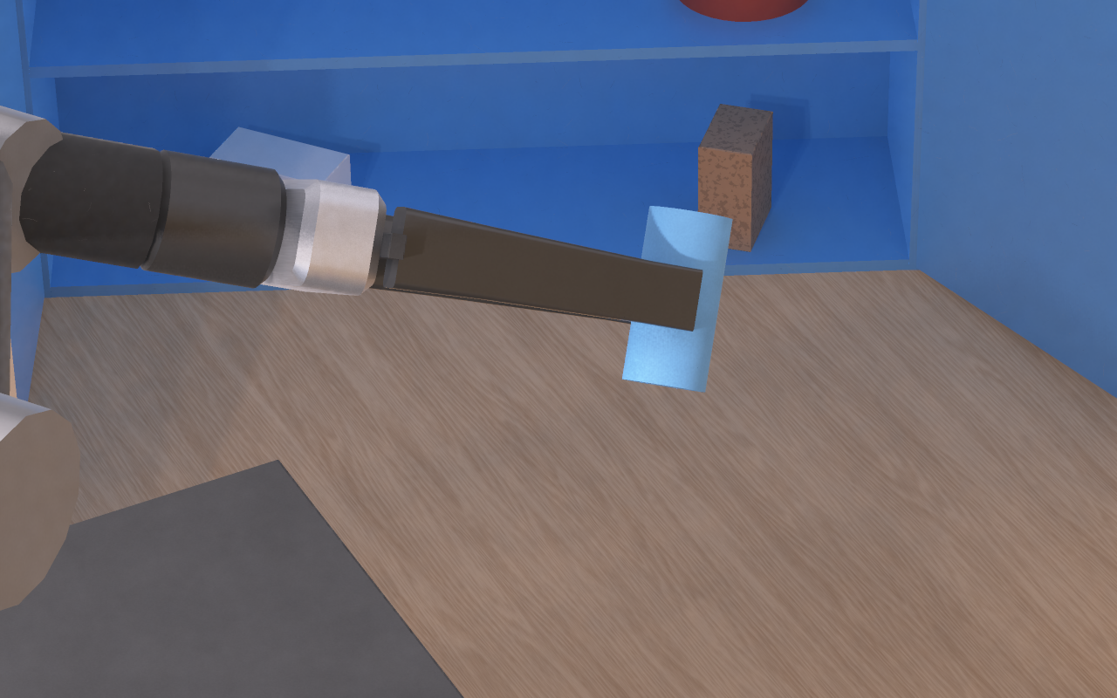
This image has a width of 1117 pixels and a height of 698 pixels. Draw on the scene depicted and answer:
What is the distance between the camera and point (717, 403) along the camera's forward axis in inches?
125.91

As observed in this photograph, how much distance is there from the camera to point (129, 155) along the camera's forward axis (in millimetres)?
1548

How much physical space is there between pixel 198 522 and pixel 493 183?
143.6 centimetres

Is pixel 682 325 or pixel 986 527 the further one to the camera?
pixel 986 527

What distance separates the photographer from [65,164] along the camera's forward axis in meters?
1.535

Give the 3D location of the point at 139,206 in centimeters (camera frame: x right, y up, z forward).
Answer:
(-14.5, 4.9, 154.1)

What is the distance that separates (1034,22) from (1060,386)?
277mm

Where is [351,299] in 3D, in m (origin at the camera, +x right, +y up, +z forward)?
(-0.154, 0.037, 3.310)

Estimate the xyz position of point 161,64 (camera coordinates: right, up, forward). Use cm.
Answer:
(-28.5, 20.5, 320.2)

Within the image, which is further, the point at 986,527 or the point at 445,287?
the point at 986,527

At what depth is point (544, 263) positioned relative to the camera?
61.96 inches

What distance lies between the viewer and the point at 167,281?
3316mm

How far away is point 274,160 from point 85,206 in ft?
5.933

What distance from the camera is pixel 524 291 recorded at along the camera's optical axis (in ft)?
5.151

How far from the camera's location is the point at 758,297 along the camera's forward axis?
3304 millimetres

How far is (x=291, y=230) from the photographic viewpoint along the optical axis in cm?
155.1

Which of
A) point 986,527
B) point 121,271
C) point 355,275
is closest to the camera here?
point 355,275

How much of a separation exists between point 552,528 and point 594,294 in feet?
4.934

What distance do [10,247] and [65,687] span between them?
0.514m

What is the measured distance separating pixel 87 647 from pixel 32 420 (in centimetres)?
77.2

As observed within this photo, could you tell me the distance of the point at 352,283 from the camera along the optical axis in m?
1.545

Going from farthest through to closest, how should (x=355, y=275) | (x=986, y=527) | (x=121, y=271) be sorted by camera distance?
(x=121, y=271) > (x=986, y=527) > (x=355, y=275)

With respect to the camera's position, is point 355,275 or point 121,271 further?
point 121,271
